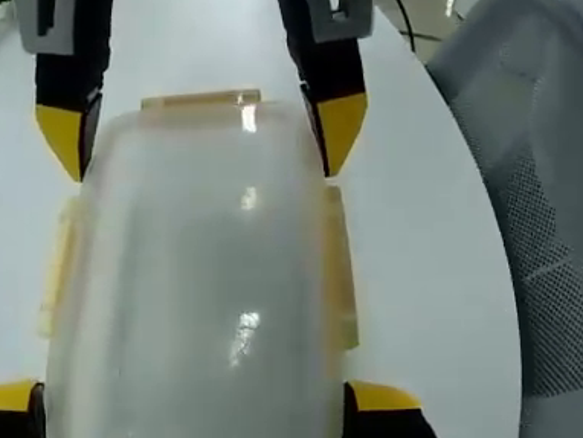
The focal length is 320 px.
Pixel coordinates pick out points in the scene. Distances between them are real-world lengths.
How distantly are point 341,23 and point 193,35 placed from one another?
0.278 metres

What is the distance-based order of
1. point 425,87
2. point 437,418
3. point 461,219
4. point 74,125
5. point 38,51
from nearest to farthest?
point 38,51
point 74,125
point 437,418
point 461,219
point 425,87

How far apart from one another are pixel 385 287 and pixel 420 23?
8.288 ft

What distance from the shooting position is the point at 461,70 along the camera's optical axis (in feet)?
0.922

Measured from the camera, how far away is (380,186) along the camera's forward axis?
0.218 m

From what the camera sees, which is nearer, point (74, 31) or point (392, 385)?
point (74, 31)

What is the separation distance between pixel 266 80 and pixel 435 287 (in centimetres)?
21.0

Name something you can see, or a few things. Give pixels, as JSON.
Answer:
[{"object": "mesh chair", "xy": [557, 217]}]

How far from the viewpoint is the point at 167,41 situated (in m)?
0.297

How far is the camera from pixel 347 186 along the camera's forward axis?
0.706 ft

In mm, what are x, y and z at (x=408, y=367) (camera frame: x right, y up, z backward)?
(71, -81, -163)

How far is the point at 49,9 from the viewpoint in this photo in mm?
67

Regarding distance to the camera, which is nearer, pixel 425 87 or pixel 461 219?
pixel 461 219

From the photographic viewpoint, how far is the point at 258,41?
29.7 cm

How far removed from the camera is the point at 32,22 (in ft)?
0.215

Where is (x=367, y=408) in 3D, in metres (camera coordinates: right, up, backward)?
(0.028, -0.059, -0.090)

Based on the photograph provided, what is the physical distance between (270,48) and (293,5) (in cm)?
22.8

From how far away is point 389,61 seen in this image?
296 mm
